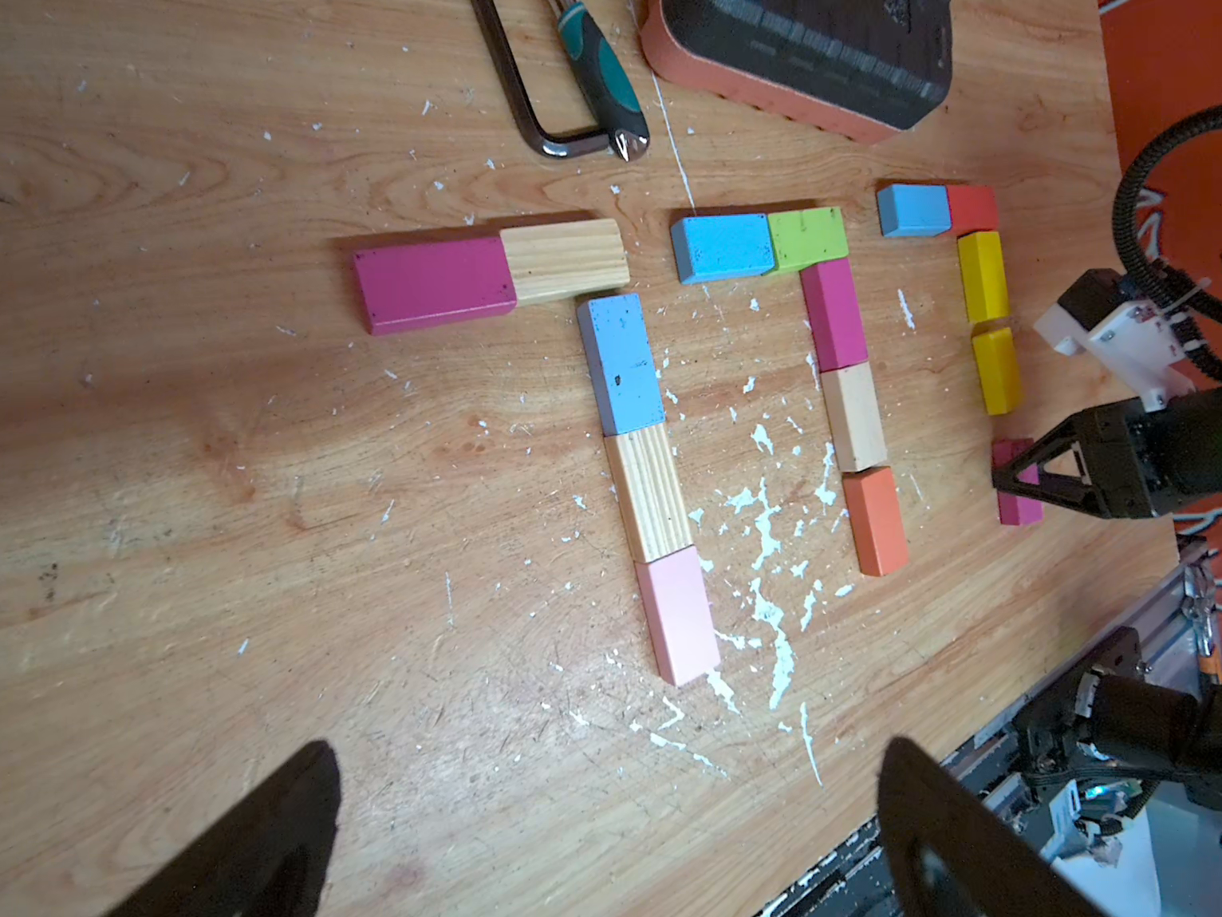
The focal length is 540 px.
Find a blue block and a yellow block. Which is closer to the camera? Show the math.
Blue block: at (612, 330), depth ~ 25.3 cm
Yellow block: at (979, 250), depth ~ 39.5 cm
Compare the depths: 25.3 < 39.5
Closer to the camera: blue block
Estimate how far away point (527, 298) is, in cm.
23.8
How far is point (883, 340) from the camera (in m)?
0.359
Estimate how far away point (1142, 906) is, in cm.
48.2
